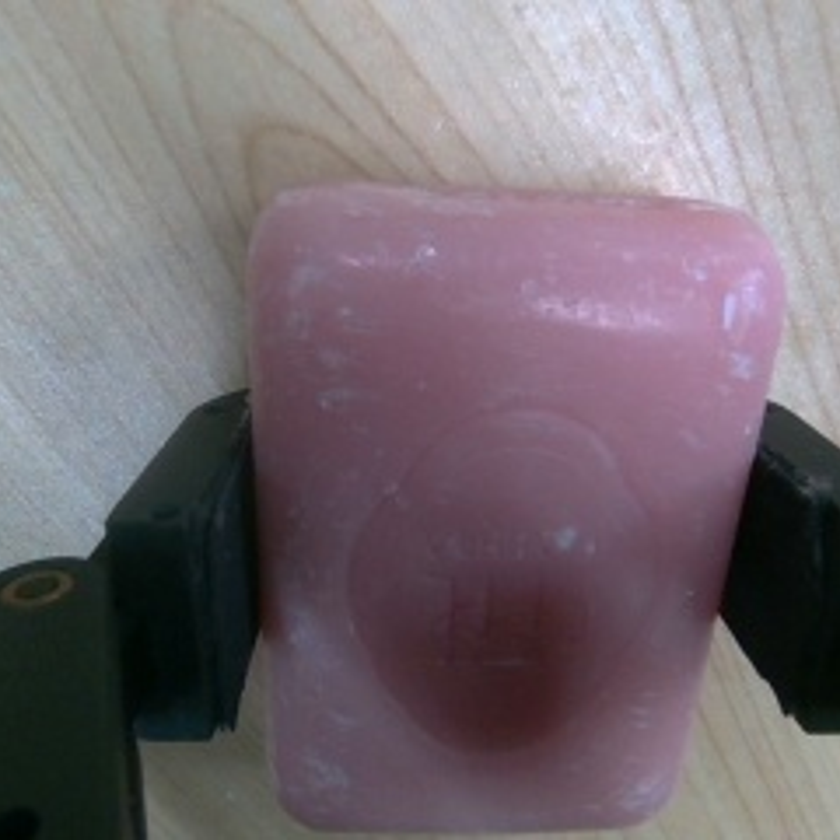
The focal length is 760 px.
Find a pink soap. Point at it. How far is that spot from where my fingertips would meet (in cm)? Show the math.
Where the fingertips would meet: at (499, 463), depth ≈ 11.2 cm
Pink soap: at (516, 341), depth ≈ 6.6 cm
Forward = object depth - fingertip depth = 6.6 - 11.2 = -4.6 cm
Right of the fingertips ≈ -0.2 cm
Down from the fingertips ≈ -1.3 cm
Straight-line distance = √(forward² + right² + down²) = √((-4.6)² + (-0.2)² + (-1.3)²) = 4.8 cm
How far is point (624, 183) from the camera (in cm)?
9.3
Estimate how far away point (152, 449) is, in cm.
10.0
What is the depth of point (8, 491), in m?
0.10
